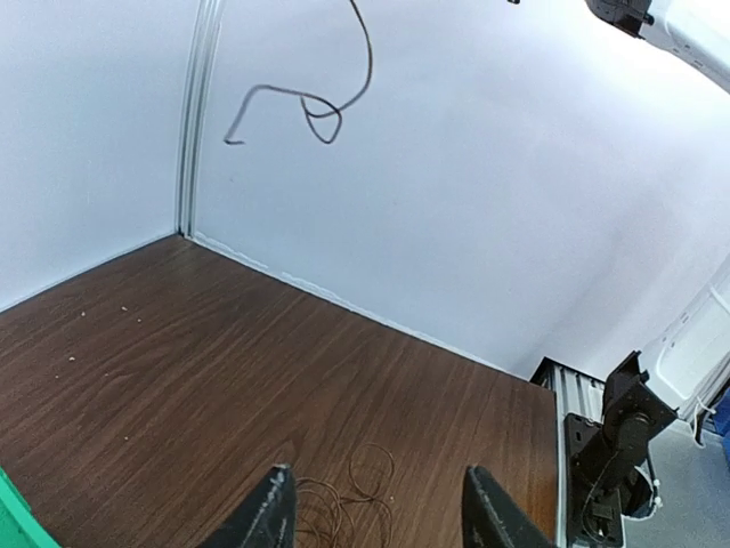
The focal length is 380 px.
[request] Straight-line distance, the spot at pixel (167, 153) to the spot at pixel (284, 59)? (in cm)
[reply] Approx. 27 cm
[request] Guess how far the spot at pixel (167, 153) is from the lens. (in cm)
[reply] Approx. 59 cm
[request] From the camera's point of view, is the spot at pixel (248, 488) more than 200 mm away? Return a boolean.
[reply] True
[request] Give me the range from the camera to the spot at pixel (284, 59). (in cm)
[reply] Approx. 52 cm
